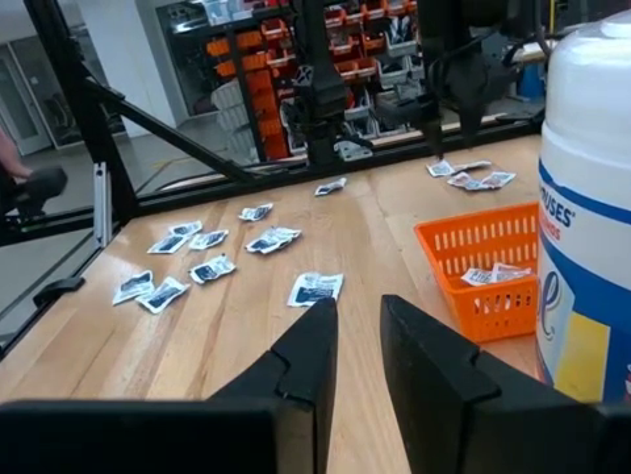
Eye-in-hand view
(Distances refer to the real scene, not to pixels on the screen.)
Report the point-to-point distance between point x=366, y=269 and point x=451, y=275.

Roughly 9.0 centimetres.

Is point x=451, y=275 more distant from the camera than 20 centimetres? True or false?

True.

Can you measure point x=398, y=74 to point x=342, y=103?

Roughly 172.1 centimetres.

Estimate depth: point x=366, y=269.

Roughly 44.0 centimetres.

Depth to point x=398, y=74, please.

Roughly 224.1 centimetres.

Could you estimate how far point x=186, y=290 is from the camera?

Roughly 47.7 centimetres.

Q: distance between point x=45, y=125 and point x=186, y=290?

Roughly 531.8 centimetres.

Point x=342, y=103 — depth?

Roughly 69.2 centimetres.

